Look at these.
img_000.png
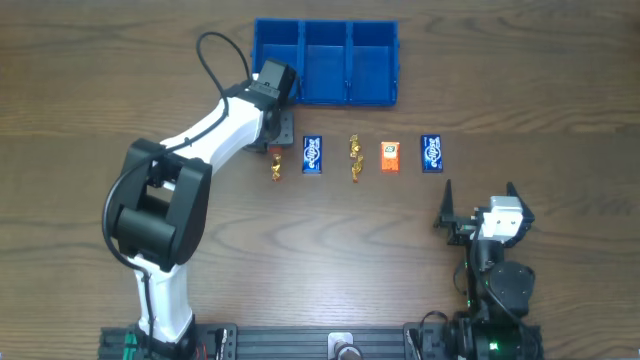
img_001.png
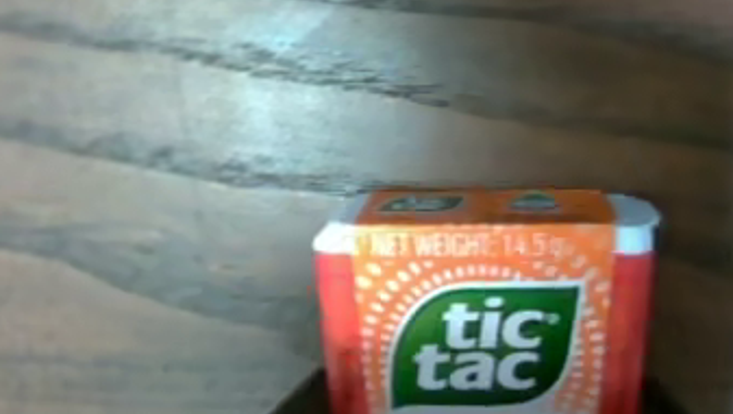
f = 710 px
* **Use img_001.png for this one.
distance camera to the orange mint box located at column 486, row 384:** 0.077 meters
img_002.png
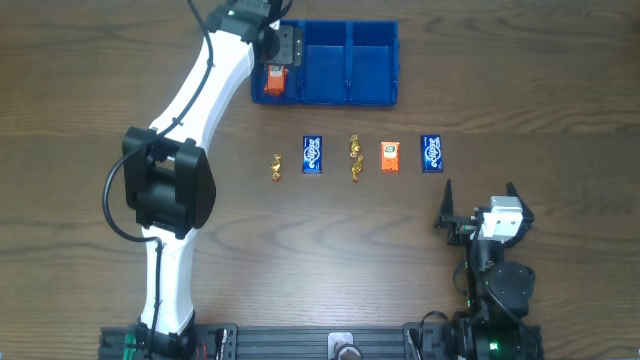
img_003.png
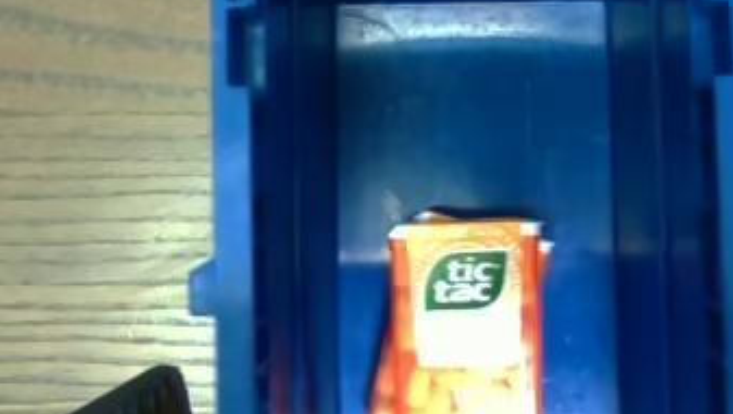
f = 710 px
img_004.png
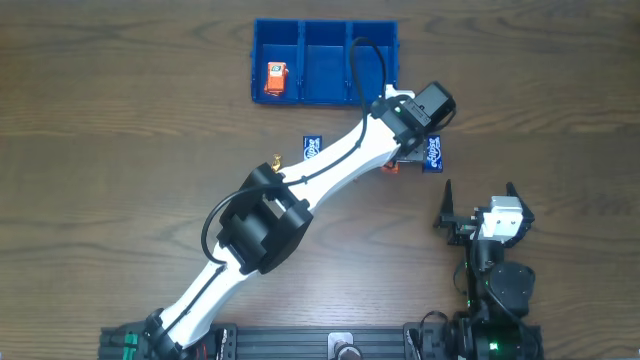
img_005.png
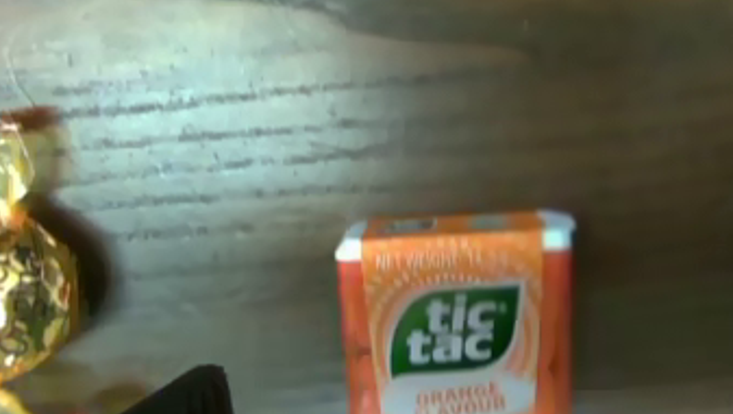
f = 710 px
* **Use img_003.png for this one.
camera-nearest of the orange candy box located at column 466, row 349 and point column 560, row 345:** the orange candy box located at column 466, row 349
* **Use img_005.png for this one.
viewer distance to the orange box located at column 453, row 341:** 0.113 meters
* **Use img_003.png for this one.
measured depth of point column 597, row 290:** 0.198 meters
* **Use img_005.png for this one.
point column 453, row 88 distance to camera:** 0.125 meters
